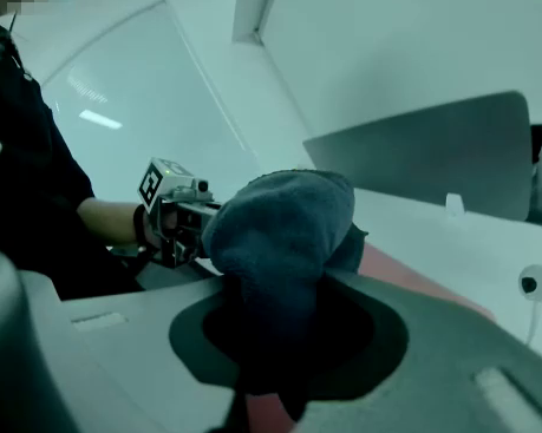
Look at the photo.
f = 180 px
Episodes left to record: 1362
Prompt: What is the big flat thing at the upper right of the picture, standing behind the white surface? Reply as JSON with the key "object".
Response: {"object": "dark grey panel with rounded corners"}

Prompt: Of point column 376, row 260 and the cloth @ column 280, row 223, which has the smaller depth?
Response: The cloth @ column 280, row 223

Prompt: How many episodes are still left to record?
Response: 1362 episodes

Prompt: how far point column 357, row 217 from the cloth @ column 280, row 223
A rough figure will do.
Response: 475 mm

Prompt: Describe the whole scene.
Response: A wrist or hand-held camera looks out past its gripper, which has a bunched dark blue-grey cloth in front of it. On the left, a person in dark clothing holds another device with a black-and-white square marker on it. The room behind has pale walls, a white surface and a dark grey panel, all with a greenish tint.

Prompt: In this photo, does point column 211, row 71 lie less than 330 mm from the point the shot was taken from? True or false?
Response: False

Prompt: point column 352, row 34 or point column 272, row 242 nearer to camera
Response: Point column 272, row 242

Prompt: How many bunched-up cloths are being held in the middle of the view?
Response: One cloth

